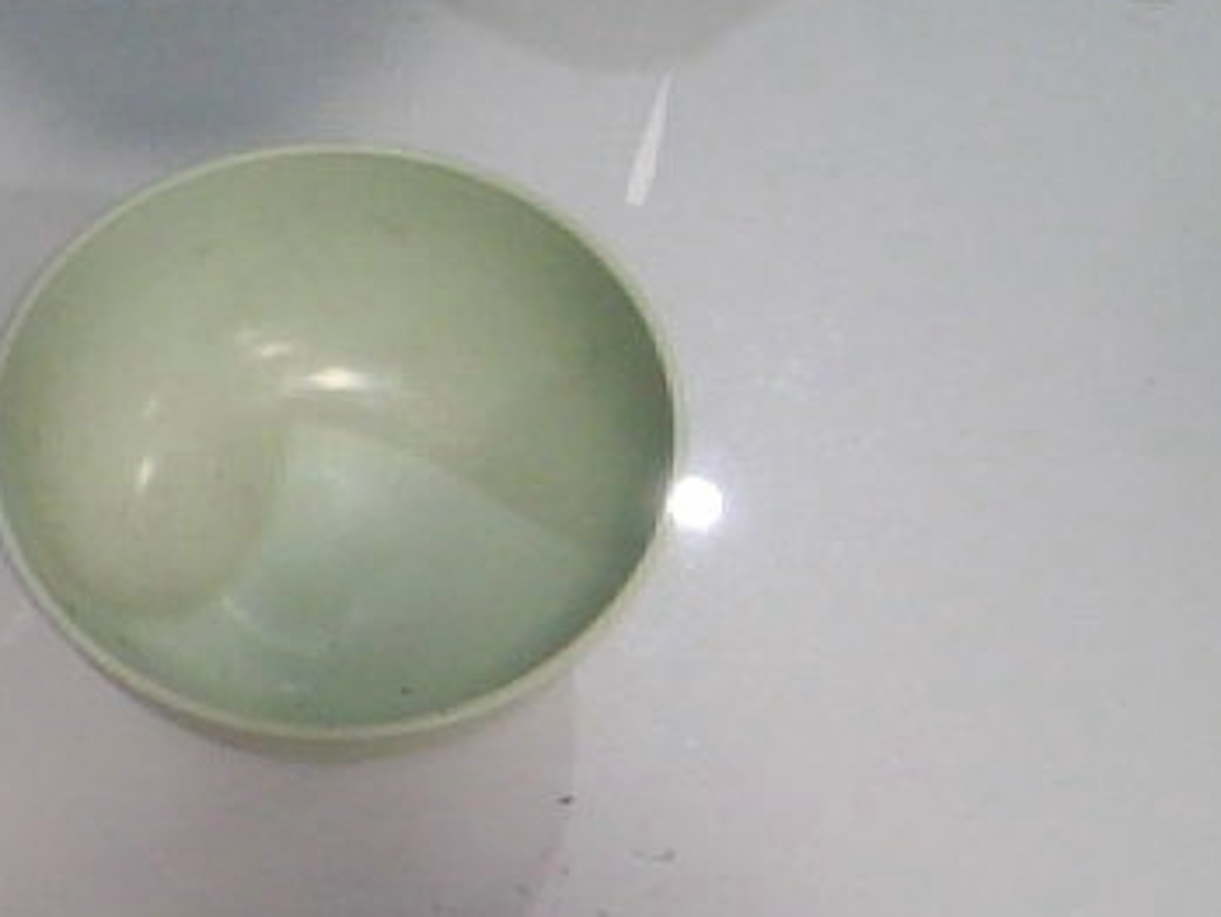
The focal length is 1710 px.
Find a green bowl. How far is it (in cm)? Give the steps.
Pixel: (329, 413)
Edges: (329, 148), (329, 740)
Span in the image = 740 - 148 = 592 px
Physical span: about 12.1 cm
Depth = focal length * physical span / span in the image = 1710 * 12.1 / 592 = 35.0 cm
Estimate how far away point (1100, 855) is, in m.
0.356
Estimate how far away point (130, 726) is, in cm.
36.3
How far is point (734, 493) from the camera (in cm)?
39.1
